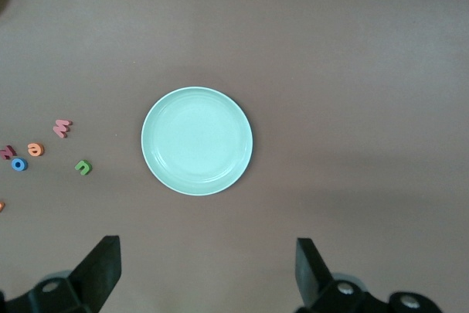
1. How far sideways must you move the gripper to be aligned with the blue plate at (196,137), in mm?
48 millimeters to the left
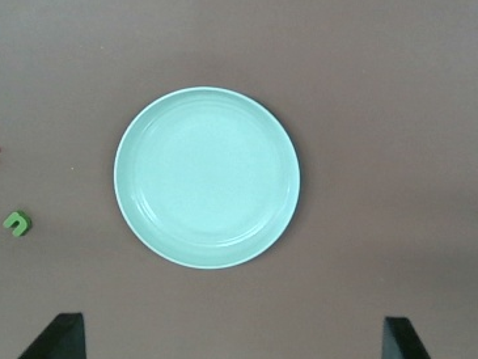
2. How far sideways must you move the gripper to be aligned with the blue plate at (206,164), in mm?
57 millimeters to the left
